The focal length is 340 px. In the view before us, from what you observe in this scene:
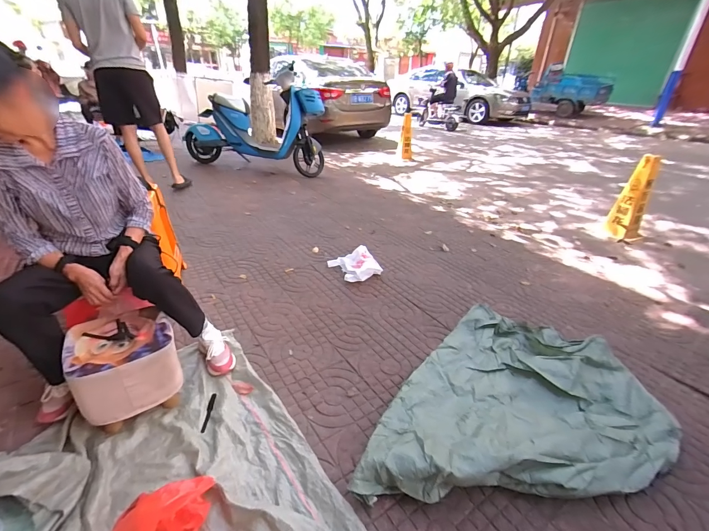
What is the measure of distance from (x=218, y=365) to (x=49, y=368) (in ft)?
1.42

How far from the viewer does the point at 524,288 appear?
1698 mm

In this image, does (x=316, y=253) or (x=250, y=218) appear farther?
(x=250, y=218)

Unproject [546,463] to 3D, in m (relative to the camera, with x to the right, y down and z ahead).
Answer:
(0.474, 0.489, 0.836)

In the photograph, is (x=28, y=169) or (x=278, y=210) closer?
(x=28, y=169)

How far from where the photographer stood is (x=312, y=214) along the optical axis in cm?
238.1

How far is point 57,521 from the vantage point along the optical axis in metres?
0.74

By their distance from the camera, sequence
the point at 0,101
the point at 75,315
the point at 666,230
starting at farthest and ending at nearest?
the point at 666,230 → the point at 75,315 → the point at 0,101

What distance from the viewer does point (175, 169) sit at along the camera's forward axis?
2.55 metres

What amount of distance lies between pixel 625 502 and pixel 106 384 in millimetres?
1346

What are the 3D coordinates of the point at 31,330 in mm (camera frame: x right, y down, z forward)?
(-831, 168, 876)

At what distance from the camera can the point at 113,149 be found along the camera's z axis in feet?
3.38

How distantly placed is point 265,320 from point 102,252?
613mm

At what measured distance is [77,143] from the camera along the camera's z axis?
98.3 centimetres

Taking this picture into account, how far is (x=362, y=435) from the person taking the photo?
1005 millimetres

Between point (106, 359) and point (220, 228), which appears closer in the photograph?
point (106, 359)

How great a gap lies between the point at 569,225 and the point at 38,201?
285.1 centimetres

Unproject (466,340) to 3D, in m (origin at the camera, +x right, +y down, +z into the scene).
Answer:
(0.440, 0.295, 1.339)

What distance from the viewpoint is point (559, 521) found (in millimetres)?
822

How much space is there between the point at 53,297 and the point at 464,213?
2.51m

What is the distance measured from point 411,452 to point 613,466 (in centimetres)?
50.4

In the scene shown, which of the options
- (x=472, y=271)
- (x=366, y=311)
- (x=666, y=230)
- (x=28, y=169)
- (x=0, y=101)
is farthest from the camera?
(x=666, y=230)

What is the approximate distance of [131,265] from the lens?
102.2cm
